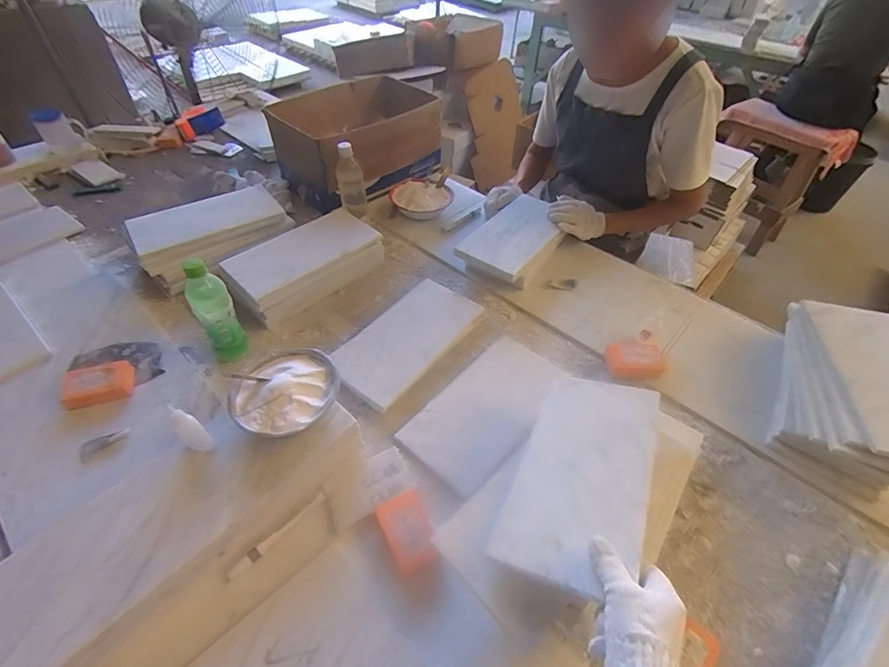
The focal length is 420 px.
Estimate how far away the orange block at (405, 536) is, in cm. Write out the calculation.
Endpoints: (393, 496), (423, 567)
Actual size ≈ 10.3 cm
Size in the image = √((423 − 393)² + (567 − 496)²) = 77 px
Distance = focal length × actual size ÷ size in the image = 420 × 10.3 ÷ 77 = 56.2 cm
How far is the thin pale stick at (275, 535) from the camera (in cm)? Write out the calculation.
Endpoints: (227, 578), (324, 494)
Actual size ≈ 17.4 cm
Size in the image = √((324 − 227)² + (578 − 494)²) = 128 px
Distance = focal length × actual size ÷ size in the image = 420 × 17.4 ÷ 128 = 57.1 cm
